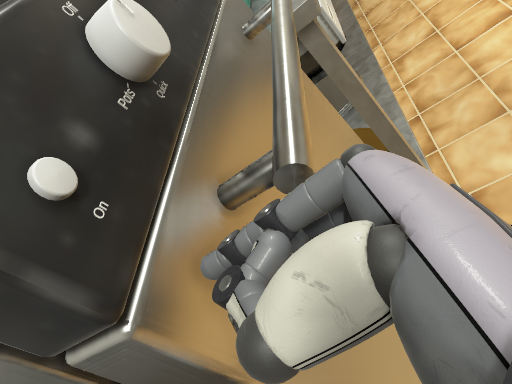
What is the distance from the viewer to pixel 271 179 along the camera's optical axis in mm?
197

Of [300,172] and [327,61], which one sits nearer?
[300,172]

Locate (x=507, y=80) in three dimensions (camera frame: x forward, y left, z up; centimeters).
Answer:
(131.8, -90.7, 40.2)

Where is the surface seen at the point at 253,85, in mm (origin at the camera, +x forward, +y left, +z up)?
(347, 2, 101)

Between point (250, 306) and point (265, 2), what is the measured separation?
2.378 ft

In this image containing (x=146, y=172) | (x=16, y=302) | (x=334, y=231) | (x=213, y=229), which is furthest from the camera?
(x=213, y=229)

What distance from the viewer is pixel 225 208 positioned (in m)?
0.214

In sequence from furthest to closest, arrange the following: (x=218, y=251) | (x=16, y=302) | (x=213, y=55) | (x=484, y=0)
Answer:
1. (x=484, y=0)
2. (x=213, y=55)
3. (x=218, y=251)
4. (x=16, y=302)

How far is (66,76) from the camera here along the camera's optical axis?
0.162m

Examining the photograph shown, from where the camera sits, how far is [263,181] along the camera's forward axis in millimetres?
198

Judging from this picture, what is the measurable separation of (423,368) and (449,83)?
1709mm

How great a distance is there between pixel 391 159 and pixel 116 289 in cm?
10.2

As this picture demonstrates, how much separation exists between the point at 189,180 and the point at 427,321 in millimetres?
155

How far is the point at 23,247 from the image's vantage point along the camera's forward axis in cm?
11.3

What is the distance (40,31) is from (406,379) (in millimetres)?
334

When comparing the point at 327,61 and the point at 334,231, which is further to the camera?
the point at 327,61

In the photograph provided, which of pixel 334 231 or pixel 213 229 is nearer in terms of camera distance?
pixel 334 231

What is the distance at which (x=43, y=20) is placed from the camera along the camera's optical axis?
168 mm

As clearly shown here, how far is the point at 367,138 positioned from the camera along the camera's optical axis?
1209 mm

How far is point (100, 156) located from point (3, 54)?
52 mm

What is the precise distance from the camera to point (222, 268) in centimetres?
14.7

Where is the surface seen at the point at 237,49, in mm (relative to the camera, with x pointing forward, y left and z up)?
(361, 18, 141)

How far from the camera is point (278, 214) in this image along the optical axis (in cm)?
13.2
